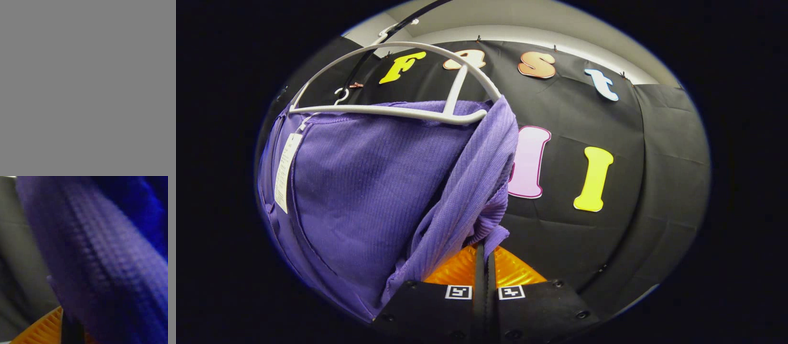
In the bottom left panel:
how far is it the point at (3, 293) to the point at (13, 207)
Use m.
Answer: Approx. 0.439 m.
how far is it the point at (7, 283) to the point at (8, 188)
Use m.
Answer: Approx. 0.444 m.
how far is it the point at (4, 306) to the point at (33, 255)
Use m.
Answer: Approx. 0.377 m.
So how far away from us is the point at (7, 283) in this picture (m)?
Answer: Approx. 0.654 m.
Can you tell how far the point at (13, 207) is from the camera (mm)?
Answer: Approx. 511 mm.
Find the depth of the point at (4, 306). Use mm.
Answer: Approx. 722 mm.
